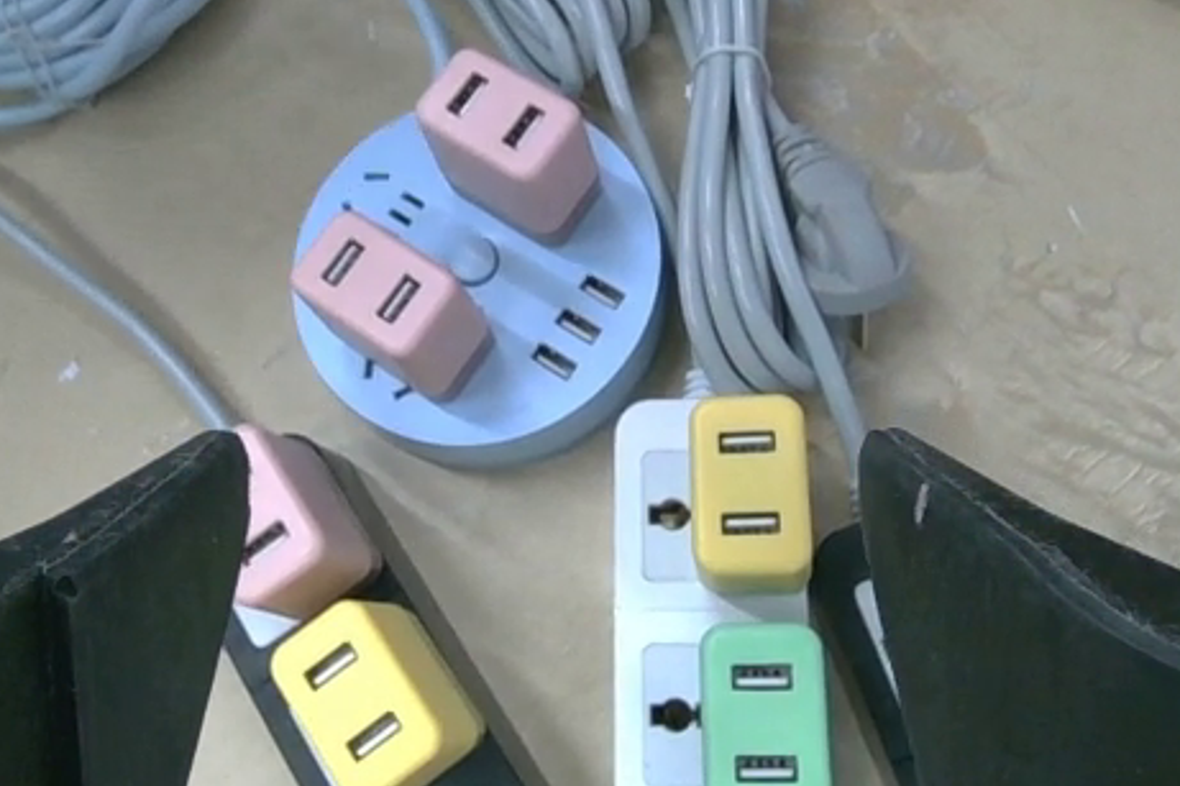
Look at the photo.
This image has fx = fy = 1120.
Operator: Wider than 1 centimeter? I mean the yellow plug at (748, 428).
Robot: yes
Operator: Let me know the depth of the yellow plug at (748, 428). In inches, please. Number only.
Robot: 9.7
